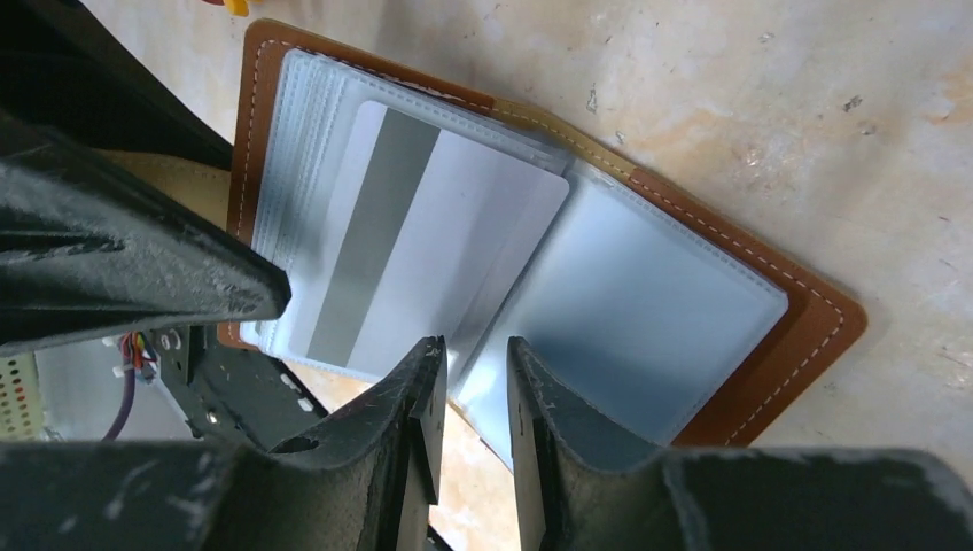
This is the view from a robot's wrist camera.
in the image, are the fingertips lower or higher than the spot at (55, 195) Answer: lower
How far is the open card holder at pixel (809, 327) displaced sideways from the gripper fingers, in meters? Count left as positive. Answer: -0.07
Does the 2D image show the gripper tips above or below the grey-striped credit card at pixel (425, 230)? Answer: below
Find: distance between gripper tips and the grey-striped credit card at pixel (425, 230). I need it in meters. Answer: 0.04
